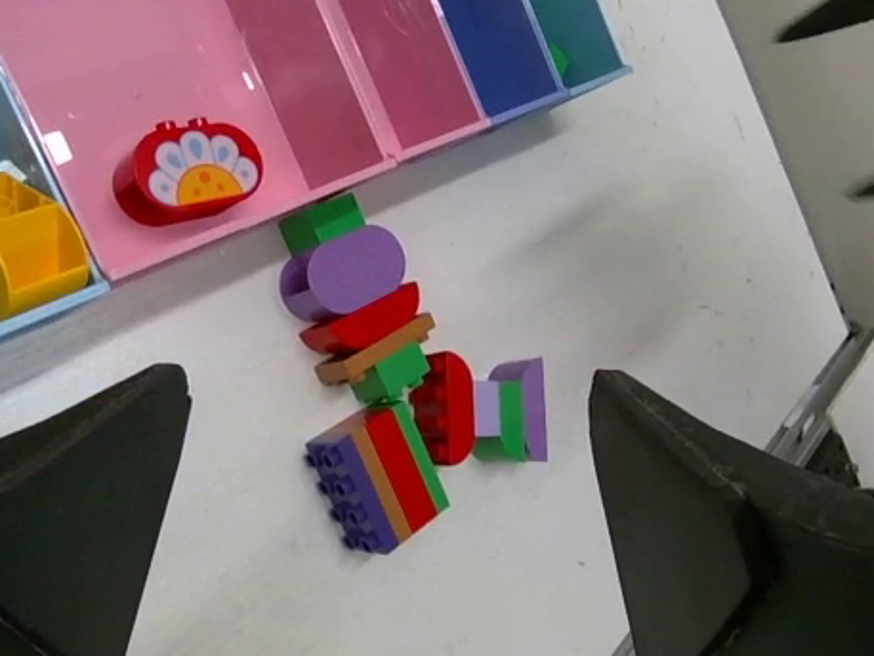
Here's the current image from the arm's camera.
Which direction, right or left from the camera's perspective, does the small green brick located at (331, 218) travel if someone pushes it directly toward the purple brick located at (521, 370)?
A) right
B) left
A
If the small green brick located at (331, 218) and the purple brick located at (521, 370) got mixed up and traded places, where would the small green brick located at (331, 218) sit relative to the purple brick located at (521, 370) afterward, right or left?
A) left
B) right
B
